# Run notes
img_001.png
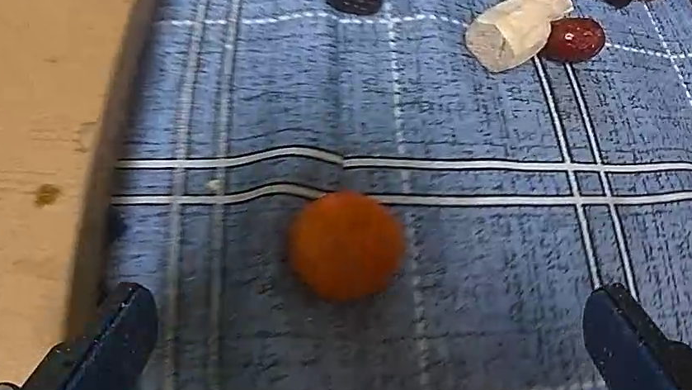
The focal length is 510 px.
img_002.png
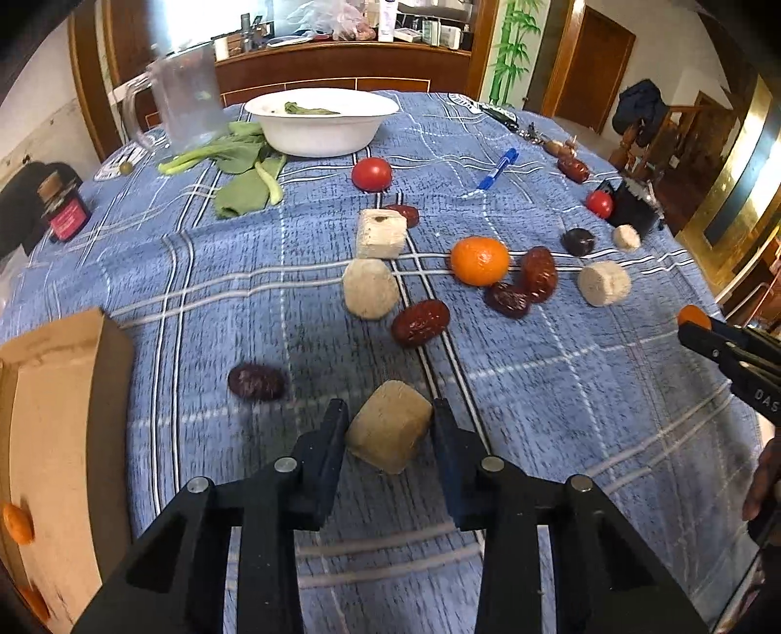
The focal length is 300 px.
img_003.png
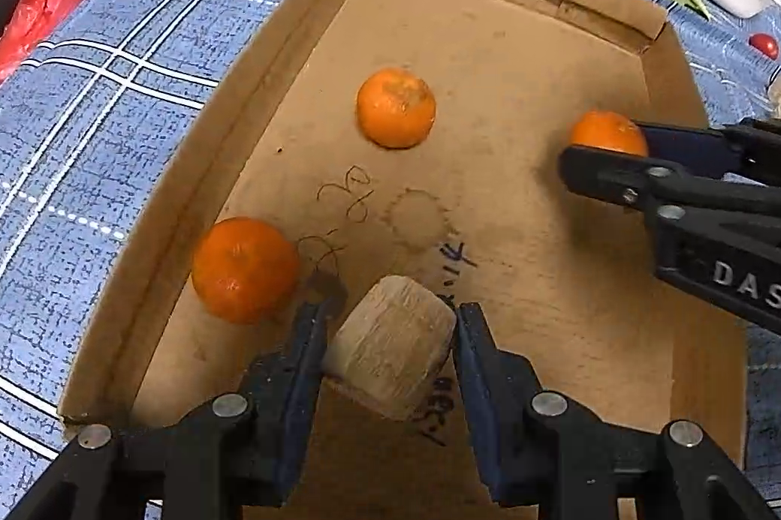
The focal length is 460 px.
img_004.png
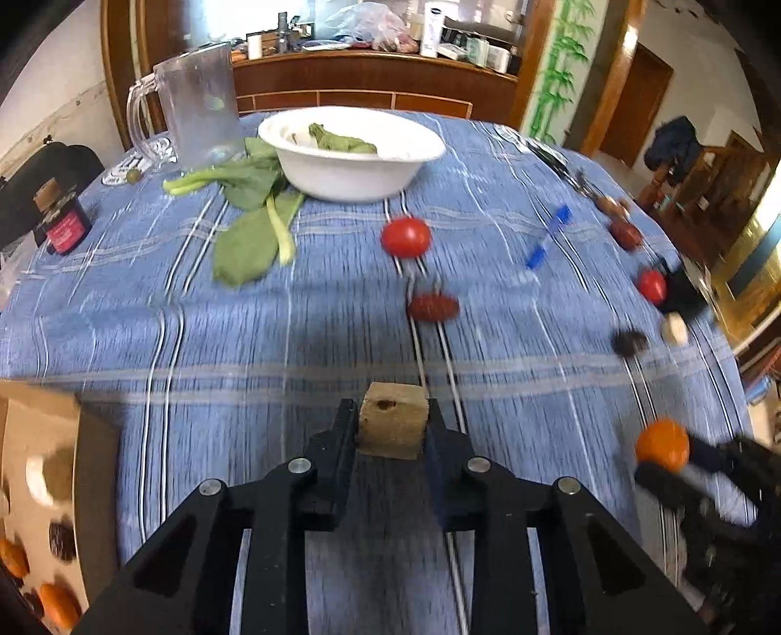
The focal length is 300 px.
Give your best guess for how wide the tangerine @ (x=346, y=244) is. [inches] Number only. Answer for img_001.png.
1.4
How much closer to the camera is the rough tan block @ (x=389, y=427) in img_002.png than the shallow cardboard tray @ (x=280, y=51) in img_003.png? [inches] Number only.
3.3
